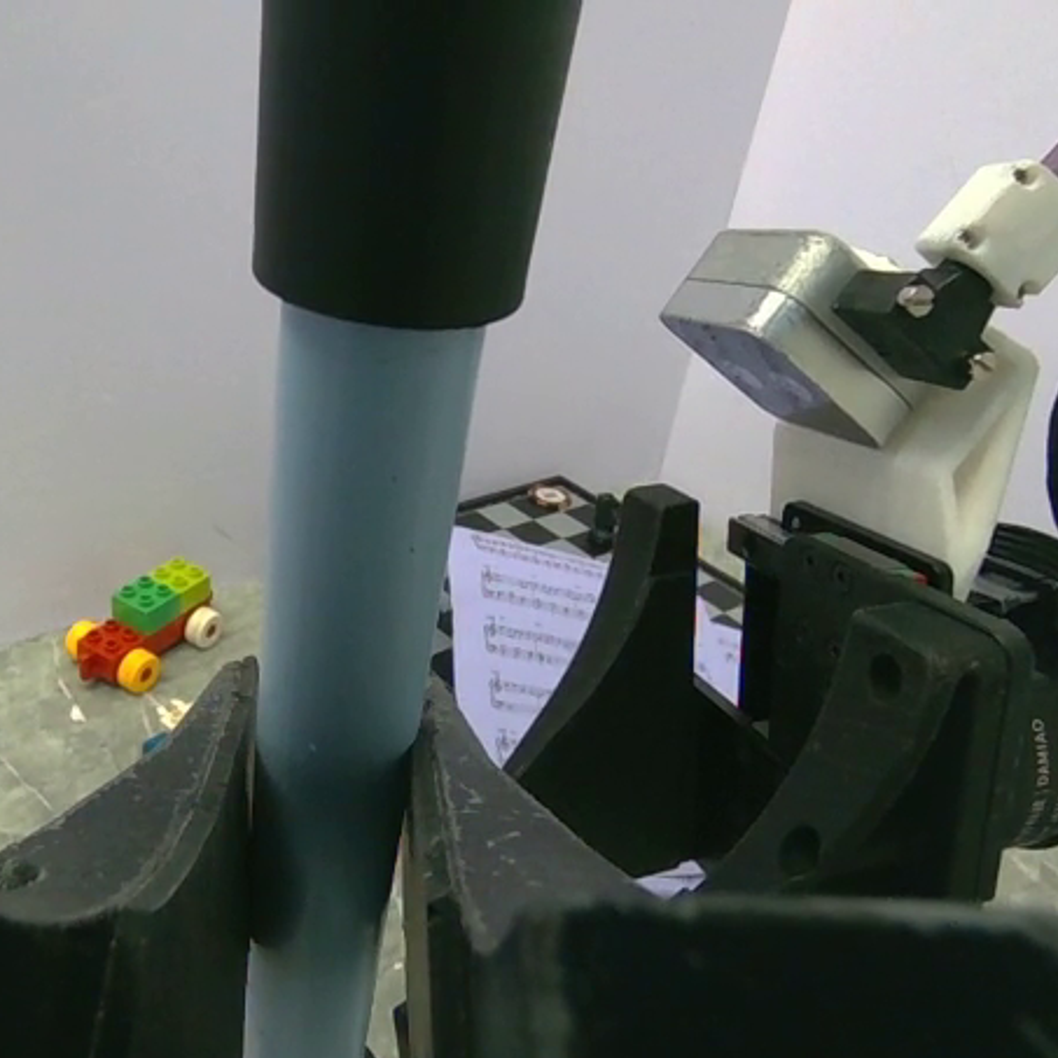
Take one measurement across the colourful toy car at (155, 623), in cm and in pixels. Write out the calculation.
Actual size ≈ 10.5 cm
Endpoints: (83, 675), (210, 585)
Size in pixels = √((210 − 83)² + (675 − 585)²) = 156 px
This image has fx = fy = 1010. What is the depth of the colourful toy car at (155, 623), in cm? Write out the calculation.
Depth = focal length × actual size / size in pixels = 1010 × 10.5 / 156 = 68.0 cm
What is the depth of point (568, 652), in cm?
66.7
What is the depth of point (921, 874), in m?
0.167
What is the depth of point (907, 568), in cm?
18.8
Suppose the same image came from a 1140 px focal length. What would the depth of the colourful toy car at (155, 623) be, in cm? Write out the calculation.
Depth = focal length × actual size / size in pixels = 1140 × 10.5 / 156 = 76.7 cm
